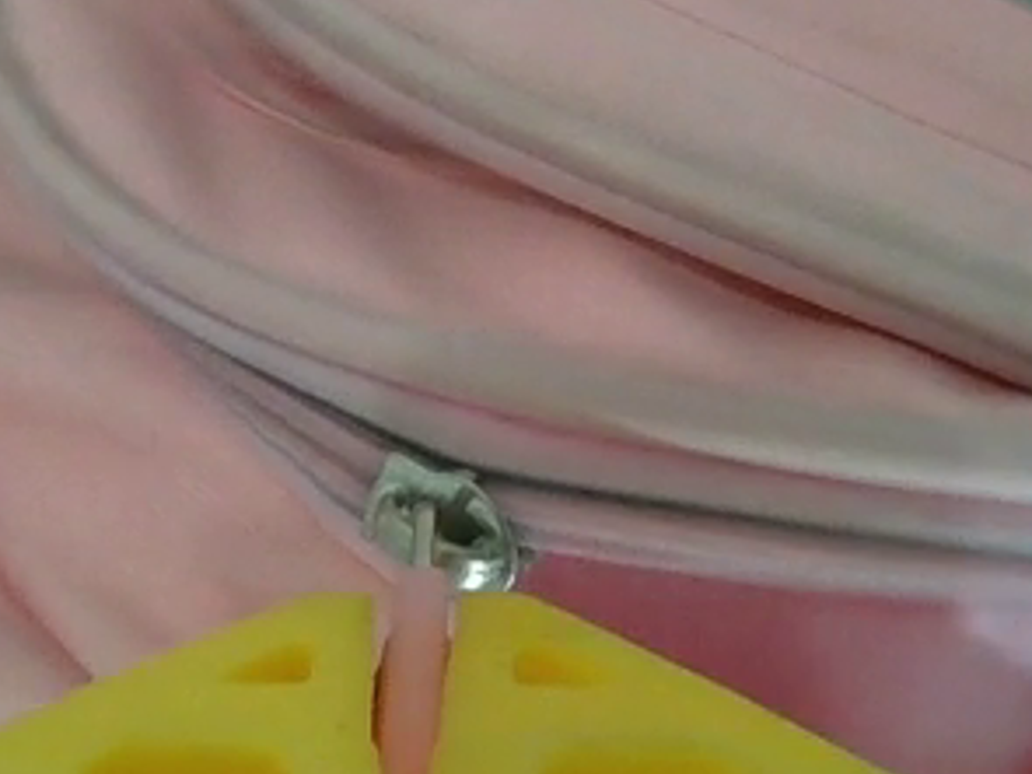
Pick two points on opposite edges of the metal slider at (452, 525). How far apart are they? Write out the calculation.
Real size ≈ 1.3 cm
Endpoints: (372, 483), (521, 561)
Size in pixels = √((521 − 372)² + (561 − 483)²) = 168 px
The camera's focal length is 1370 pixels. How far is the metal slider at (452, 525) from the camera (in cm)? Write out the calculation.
Depth = focal length × real size / size in pixels = 1370 × 1.3 / 168 = 10.6 cm
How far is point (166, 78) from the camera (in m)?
0.138
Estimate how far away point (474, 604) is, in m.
0.089
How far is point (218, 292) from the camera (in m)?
0.116
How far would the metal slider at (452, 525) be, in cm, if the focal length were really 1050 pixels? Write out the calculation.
Depth = focal length × real size / size in pixels = 1050 × 1.3 / 168 = 8.1 cm
